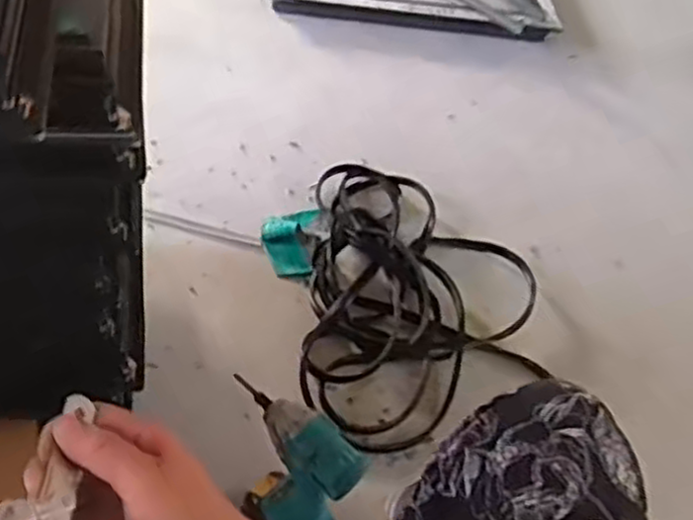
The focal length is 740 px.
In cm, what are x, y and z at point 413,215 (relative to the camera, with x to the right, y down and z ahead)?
(12.3, -8.8, 151.1)

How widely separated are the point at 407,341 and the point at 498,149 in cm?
64.2

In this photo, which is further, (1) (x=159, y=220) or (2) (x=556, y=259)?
(2) (x=556, y=259)

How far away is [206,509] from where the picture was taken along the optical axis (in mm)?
365

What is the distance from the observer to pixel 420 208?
151.4 cm

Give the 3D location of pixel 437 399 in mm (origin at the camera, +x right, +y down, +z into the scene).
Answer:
(139, 224, 1234)

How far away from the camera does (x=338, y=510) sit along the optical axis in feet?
3.43

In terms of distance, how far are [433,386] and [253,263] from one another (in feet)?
1.22

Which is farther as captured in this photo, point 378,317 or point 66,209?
point 378,317

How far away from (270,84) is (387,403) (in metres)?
0.81

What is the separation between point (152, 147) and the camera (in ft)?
4.93

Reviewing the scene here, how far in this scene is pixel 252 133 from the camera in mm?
1581

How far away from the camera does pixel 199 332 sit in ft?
3.98

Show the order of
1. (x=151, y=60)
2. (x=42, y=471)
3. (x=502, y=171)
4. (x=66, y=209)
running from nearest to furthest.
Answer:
(x=42, y=471) < (x=66, y=209) < (x=151, y=60) < (x=502, y=171)

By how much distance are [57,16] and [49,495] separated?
0.30 metres

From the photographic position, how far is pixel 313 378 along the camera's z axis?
3.840 ft

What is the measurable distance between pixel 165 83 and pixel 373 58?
61.0 cm

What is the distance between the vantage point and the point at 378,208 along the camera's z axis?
1494mm

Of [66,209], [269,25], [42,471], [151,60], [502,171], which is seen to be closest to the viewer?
[42,471]

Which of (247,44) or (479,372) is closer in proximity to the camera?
(479,372)

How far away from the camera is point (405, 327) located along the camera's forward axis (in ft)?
4.22

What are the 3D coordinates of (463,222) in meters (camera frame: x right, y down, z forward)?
(0.213, -0.070, 1.494)

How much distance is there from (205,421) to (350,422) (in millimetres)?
222
